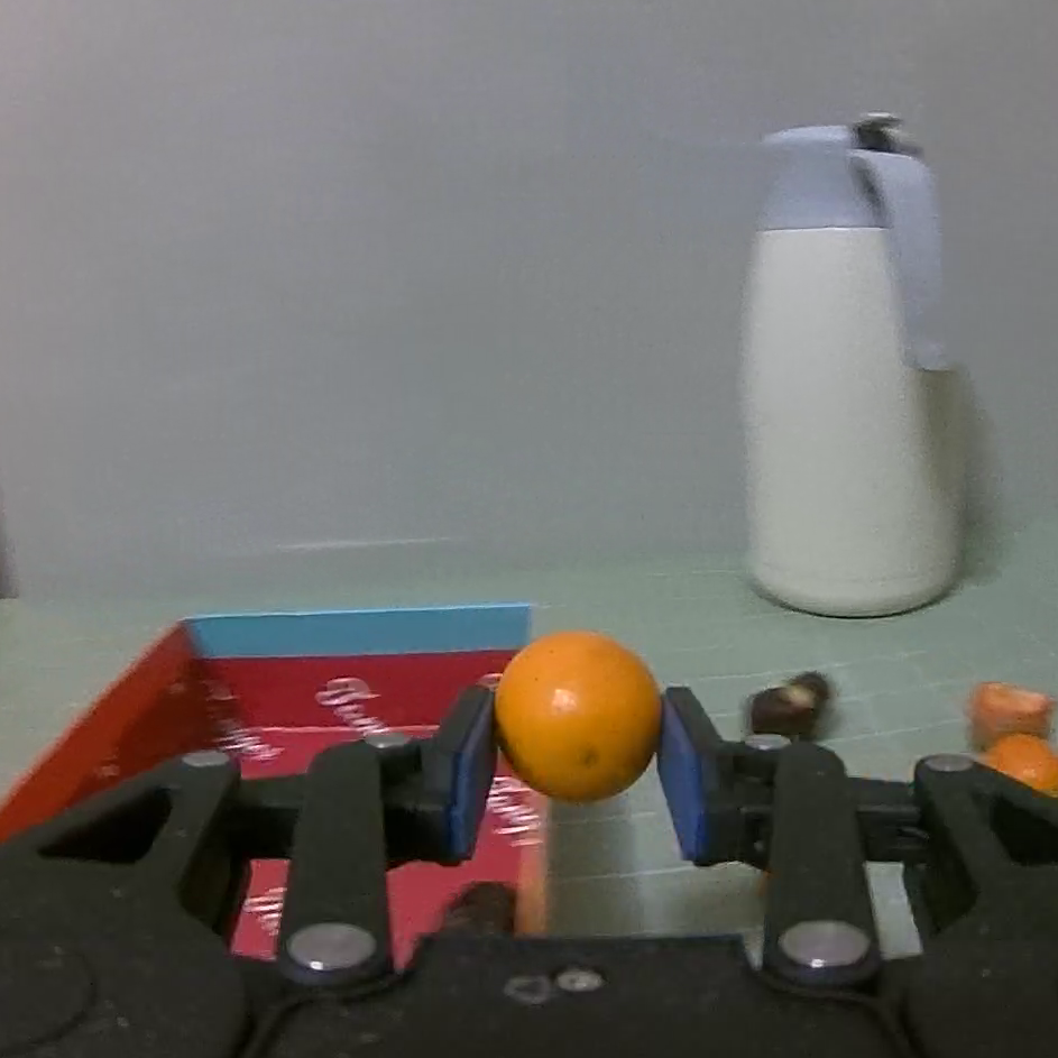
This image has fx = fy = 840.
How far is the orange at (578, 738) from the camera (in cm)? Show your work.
Physical span ≈ 3.0 cm
Edges: (578, 632), (578, 801)
Span in the image = 801 - 632 = 169 px
Distance from the camera = focal length × physical span / span in the image = 840 × 3.0 / 169 = 14.9 cm
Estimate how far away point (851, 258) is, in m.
0.39
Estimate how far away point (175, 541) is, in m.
0.59
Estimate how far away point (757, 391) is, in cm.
44.7
